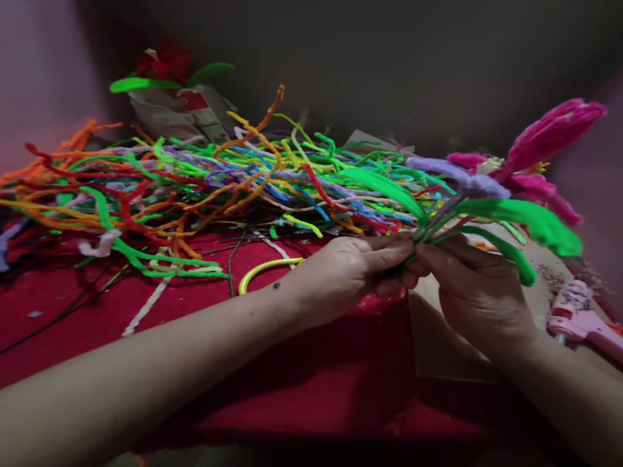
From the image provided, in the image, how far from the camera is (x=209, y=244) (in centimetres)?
32.0

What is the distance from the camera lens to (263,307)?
0.556 ft

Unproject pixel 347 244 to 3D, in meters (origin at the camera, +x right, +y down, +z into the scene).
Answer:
(0.028, 0.011, 0.191)

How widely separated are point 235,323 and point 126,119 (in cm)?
51.4

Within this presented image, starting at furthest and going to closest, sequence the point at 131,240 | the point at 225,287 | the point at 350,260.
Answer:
1. the point at 131,240
2. the point at 225,287
3. the point at 350,260

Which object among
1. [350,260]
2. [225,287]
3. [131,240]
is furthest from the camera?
[131,240]

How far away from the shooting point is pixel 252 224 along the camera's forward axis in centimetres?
34.2

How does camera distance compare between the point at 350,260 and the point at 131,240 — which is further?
the point at 131,240

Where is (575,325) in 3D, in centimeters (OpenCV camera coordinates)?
(27.6, 12.9, 22.4)

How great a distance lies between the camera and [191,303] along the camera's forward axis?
262 millimetres

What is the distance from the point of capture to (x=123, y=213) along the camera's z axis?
0.276m

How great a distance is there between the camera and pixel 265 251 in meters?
0.319

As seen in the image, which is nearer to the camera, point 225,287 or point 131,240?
point 225,287

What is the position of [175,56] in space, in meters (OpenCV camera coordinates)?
(-0.206, -0.365, 0.412)

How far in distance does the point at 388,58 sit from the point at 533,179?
70.2cm

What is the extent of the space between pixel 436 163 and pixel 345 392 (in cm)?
23.5

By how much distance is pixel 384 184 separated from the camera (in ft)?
0.605

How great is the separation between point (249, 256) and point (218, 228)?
0.072 m

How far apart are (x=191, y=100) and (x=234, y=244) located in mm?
344

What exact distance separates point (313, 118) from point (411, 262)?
0.466 meters

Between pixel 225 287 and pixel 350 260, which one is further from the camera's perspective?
pixel 225 287

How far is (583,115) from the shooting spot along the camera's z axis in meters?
0.103

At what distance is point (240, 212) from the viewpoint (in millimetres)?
361
